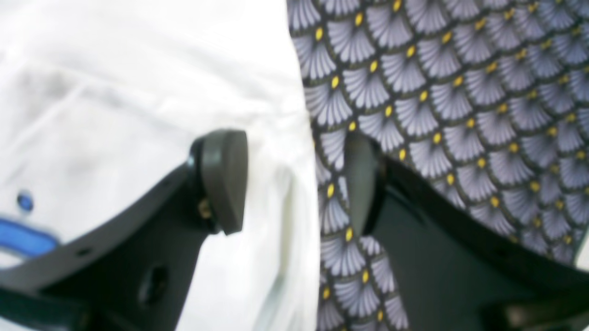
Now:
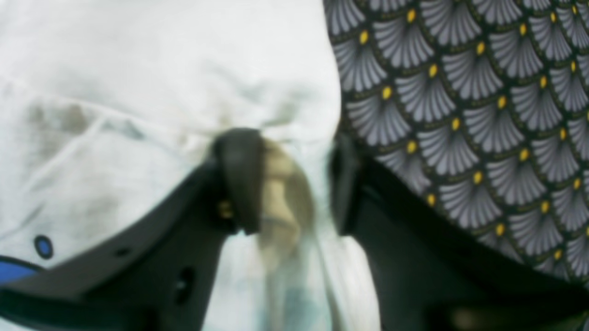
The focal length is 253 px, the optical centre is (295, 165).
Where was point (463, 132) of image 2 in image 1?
[394, 117]
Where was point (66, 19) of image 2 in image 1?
out of view
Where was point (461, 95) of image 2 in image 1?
[393, 88]
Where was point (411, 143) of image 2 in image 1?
[352, 124]
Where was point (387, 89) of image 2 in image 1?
[336, 79]
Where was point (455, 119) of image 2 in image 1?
[388, 107]
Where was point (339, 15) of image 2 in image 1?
[299, 13]
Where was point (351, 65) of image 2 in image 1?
[307, 57]
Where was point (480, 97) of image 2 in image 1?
[408, 90]
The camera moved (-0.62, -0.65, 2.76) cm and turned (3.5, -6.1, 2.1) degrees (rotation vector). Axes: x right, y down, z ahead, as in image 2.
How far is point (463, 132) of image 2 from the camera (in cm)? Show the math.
In image 1: (394, 117)
Lens distortion: small
Corrected for the turn = (394, 117) rotated by (-3.5, 6.1, -2.1) degrees = (424, 127)
Disparity in x = 424 - 463 = -39 px
Pixels from centre = 424 - 295 = 129 px
Depth = (focal length * move right - pixels from centre * move ahead) / disparity = (253 * (-0.62) - 129 * 2.76) / (-39) = (-156.86 - 356.04) / (-39) = -512.9 / (-39) = 13.2 cm
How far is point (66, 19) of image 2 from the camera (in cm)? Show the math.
In image 1: out of view, so can't triangulate
Depth by eye ≈ 10.4 cm
